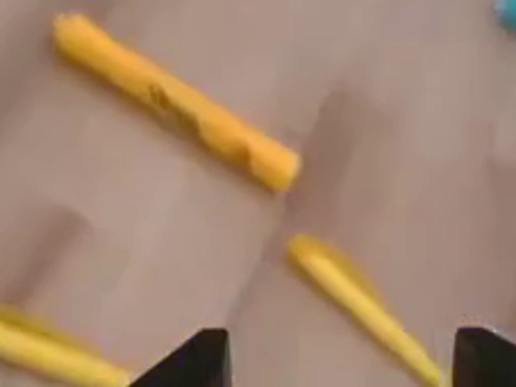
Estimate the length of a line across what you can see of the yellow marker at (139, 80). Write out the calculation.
Physical size ≈ 12.1 cm
Endpoints: (54, 25), (293, 179)
Apparent size = √((293 - 54)² + (179 - 25)²) = 284 px
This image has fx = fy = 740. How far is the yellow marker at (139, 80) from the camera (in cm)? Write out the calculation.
Distance from the camera = focal length · physical size / apparent size = 740 · 12.1 / 284 = 31.5 cm
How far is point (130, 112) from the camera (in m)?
0.32
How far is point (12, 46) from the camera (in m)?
0.31
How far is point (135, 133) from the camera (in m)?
0.32
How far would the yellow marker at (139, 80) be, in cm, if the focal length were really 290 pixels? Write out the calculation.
Distance from the camera = focal length · physical size / apparent size = 290 · 12.1 / 284 = 12.4 cm
